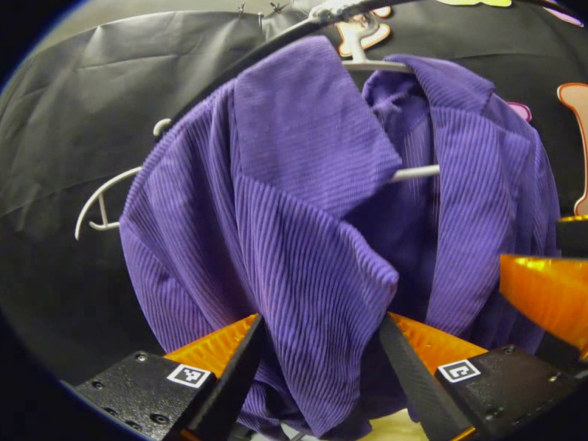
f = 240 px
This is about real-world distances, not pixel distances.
How long would a straight line from the point at x=144, y=86 to the point at x=240, y=292 be?
As the crow flies, the point at x=144, y=86 to the point at x=240, y=292 is 64.3 cm.
So is the point at x=240, y=292 further from the camera than 30 cm, would you say? True or false?
false
From this vantage point, how far off is the point at x=144, y=86?
The point at x=144, y=86 sits 43.0 cm from the camera.
